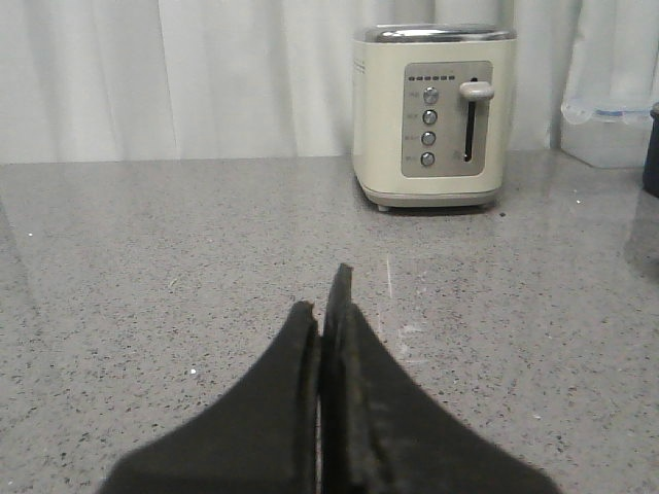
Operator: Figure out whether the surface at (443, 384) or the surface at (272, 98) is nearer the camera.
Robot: the surface at (443, 384)
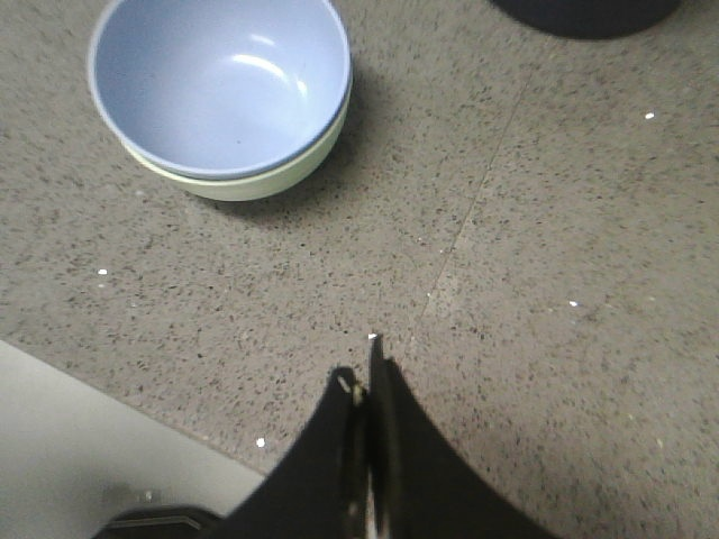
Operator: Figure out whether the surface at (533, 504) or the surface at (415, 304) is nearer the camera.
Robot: the surface at (533, 504)
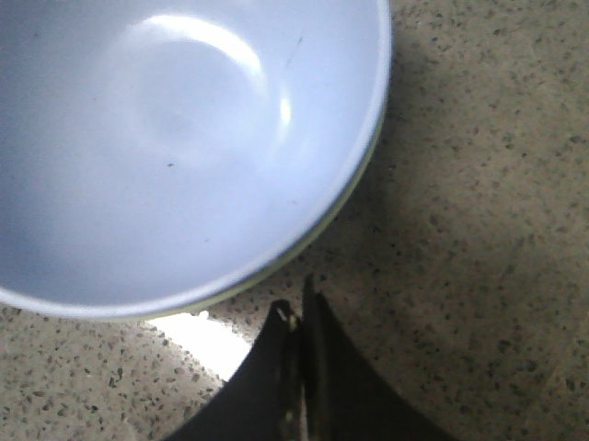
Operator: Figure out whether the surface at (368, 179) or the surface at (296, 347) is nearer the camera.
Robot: the surface at (296, 347)
